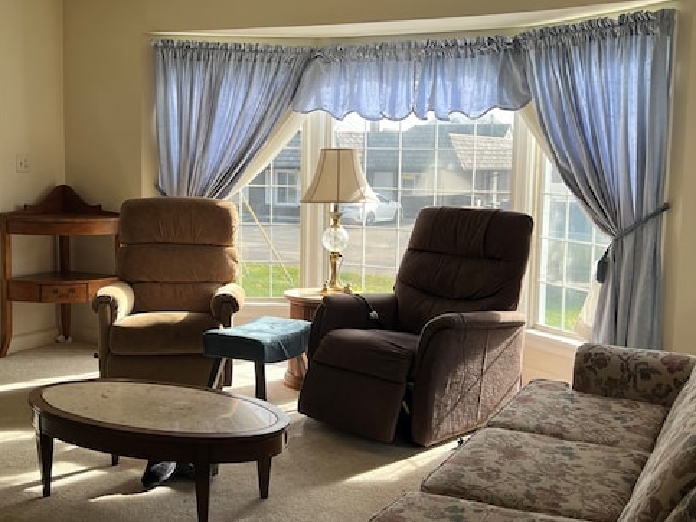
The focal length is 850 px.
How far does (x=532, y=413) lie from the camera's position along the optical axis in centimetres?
288

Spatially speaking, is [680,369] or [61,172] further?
[61,172]

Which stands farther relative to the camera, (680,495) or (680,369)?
(680,369)

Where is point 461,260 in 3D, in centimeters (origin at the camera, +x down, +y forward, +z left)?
(0, 422, -56)

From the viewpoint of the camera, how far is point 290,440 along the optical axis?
3.78 meters

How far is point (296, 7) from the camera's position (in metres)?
4.94

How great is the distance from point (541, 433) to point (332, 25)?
2.97m

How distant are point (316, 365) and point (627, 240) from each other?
65.6 inches

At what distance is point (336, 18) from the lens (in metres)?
4.84

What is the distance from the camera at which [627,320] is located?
166 inches

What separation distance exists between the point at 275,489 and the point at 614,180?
2300mm

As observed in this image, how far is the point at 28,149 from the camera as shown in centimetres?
535

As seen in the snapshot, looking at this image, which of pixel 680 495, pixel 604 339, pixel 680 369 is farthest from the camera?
pixel 604 339

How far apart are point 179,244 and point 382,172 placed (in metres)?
1.40

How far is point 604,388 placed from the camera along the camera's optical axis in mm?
3148

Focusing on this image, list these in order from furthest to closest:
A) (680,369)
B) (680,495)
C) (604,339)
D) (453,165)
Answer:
(453,165) → (604,339) → (680,369) → (680,495)

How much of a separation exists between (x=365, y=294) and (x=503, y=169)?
4.39 ft

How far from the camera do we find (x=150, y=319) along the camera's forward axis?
4.22 meters

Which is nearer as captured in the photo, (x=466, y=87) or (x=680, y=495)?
(x=680, y=495)

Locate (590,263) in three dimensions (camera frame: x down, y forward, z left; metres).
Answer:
(0.01, 4.68, -1.32)

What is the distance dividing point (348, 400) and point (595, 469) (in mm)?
1518

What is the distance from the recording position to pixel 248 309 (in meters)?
5.62

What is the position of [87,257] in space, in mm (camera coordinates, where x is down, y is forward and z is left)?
(-24, 5656, 1740)
